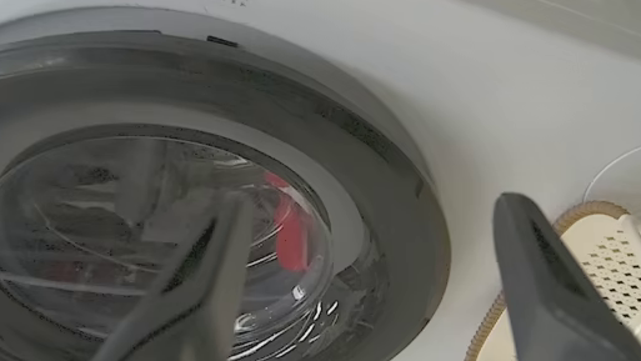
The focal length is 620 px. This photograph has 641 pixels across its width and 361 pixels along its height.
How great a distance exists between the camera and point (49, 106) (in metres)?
0.401

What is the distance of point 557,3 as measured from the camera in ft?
1.527

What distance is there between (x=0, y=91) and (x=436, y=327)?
465mm

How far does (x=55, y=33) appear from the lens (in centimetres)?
37.5

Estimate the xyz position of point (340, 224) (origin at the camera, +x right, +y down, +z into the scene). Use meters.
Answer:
(0.015, 0.036, 0.507)

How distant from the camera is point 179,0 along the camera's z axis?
392mm

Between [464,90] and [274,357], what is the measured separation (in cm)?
34.7

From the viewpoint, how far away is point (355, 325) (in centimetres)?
59.0

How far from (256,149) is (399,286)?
0.190 metres

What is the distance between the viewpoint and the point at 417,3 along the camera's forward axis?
0.400 meters

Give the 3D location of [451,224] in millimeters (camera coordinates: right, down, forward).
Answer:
(116, 39, 543)

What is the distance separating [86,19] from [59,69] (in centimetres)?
4.0

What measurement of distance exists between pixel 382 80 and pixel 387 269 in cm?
16.9

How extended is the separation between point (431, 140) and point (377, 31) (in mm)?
108

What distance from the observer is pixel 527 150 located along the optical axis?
491 mm

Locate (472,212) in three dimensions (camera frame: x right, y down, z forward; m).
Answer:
(0.133, 0.028, 0.536)

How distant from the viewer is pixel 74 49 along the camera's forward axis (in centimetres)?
36.1

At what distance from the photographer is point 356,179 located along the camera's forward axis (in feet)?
1.463
